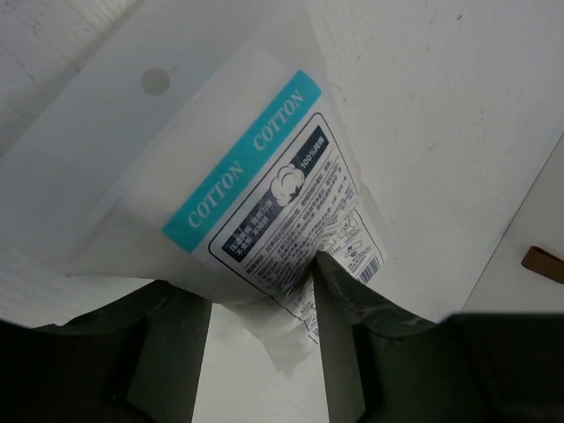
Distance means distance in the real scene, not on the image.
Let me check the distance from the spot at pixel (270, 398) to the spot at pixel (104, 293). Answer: 18.7cm
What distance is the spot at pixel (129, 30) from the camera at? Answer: 10.2cm
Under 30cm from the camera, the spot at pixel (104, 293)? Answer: yes
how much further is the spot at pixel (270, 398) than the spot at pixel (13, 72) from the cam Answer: 18.3cm
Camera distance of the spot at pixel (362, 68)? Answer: 15.3cm
